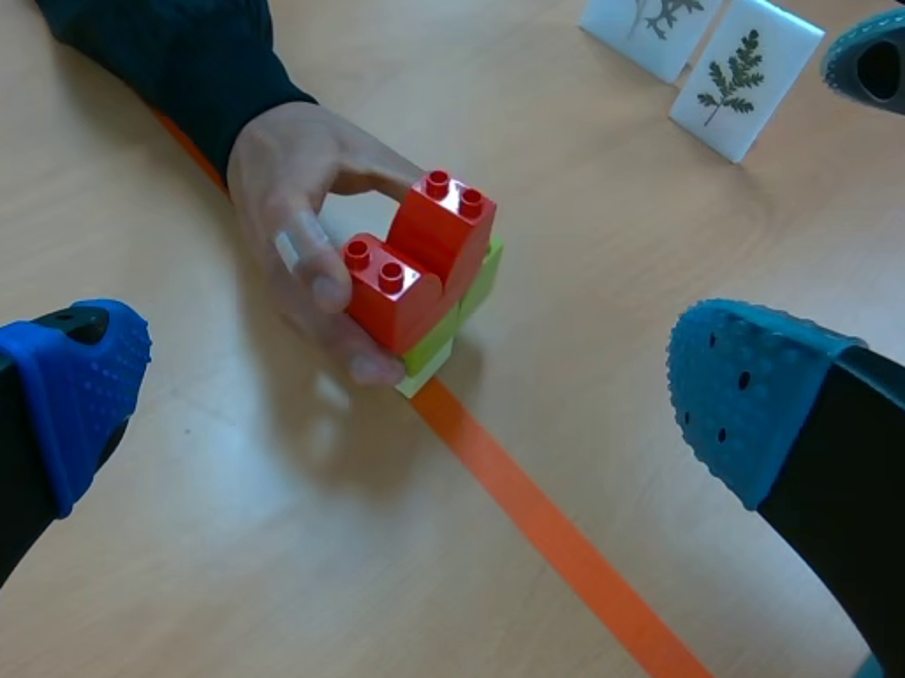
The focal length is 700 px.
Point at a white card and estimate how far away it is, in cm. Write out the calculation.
Location: (761, 46)
Edges: (705, 141), (783, 11)
Span in pixels = √((783 − 705)² + (141 − 11)²) = 152 px
True span ≈ 8.6 cm
Distance = focal length × true span / span in pixels = 700 × 8.6 / 152 = 39.6 cm
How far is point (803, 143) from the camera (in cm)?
44.4
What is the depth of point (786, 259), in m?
0.386
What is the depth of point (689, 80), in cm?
42.5
